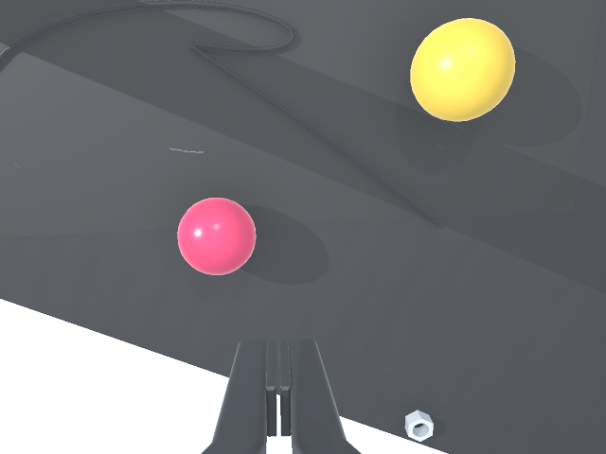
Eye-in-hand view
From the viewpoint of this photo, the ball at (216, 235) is 26.9 cm away.
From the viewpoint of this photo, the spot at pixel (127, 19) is 27.7 cm away.
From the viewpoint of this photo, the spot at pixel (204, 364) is 34.9 cm away.
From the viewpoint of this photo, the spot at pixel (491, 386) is 37.0 cm away.
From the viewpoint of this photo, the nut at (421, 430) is 37.3 cm away.
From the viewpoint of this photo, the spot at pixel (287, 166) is 30.9 cm away.
